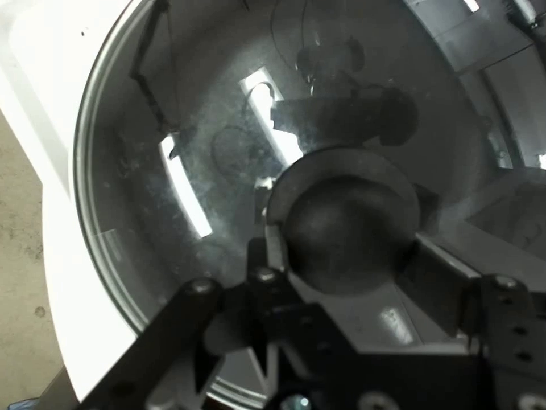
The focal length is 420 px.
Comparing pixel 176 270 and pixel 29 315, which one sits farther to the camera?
pixel 29 315

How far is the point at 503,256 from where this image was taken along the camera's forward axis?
0.194m

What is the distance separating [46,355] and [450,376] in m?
1.618

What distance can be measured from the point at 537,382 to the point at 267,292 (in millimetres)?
64

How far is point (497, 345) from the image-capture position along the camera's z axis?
94 millimetres

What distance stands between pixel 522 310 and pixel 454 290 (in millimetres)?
23

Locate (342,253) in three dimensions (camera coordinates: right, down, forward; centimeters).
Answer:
(2.5, 1.7, 15.0)

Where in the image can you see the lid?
[354, 127]

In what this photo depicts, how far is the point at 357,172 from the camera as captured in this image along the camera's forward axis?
0.517 ft

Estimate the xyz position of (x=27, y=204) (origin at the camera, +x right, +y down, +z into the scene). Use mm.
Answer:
(-748, -3, 1259)

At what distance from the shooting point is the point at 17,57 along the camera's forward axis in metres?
0.310

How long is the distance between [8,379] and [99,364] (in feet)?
4.501

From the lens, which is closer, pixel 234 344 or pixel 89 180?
pixel 234 344

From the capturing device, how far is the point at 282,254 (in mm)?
140

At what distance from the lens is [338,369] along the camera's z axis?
8.3 centimetres

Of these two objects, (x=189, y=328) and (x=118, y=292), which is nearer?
(x=189, y=328)

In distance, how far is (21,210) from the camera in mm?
1266

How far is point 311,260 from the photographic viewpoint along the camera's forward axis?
5.96 inches
